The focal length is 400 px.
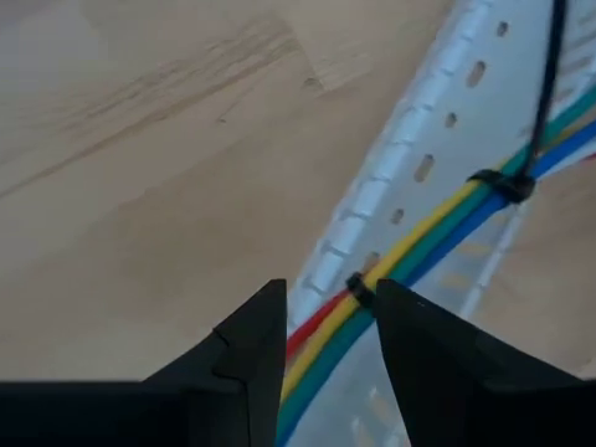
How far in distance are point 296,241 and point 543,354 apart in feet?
0.408

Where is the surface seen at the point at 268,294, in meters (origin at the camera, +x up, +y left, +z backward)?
(-0.017, 0.007, -0.094)

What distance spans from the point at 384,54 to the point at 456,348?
14.8cm

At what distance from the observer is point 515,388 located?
51 millimetres

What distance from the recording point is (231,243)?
0.171 metres

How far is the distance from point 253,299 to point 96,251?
0.344ft

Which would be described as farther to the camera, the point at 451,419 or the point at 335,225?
the point at 335,225

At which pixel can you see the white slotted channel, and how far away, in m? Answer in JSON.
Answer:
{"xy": [421, 162], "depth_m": 0.176}

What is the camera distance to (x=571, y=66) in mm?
182

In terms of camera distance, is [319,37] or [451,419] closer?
[451,419]

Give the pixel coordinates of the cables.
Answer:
[421, 253]

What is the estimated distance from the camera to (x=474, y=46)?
0.182 metres

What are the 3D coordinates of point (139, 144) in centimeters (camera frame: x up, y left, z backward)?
(3.3, 6.6, -16.7)

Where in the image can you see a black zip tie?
(505, 188)

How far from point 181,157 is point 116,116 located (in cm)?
3.1

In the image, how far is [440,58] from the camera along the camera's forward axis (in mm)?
180

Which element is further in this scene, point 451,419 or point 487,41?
point 487,41

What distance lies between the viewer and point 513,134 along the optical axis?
180mm

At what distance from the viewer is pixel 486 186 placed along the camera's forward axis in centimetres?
12.5

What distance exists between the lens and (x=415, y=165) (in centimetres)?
17.6
